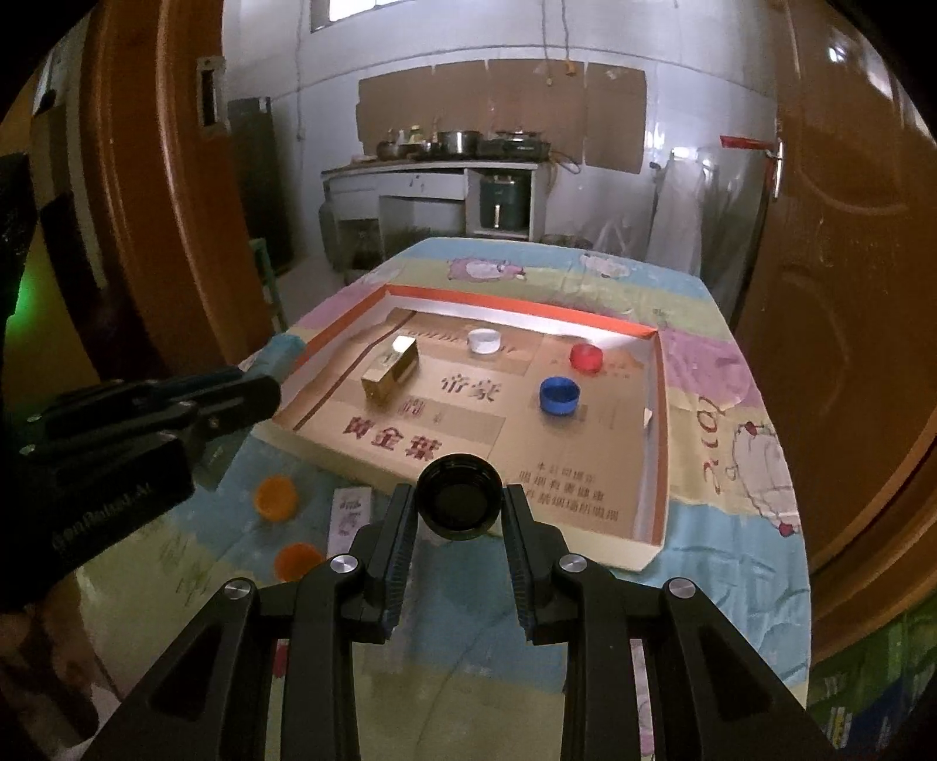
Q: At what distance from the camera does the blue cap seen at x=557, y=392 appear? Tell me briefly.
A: About 10.5 in.
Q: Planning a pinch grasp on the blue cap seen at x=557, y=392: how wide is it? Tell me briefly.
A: Approximately 1.2 in.
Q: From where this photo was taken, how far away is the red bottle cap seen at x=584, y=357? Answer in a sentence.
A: The red bottle cap seen at x=584, y=357 sits about 11.9 in away.
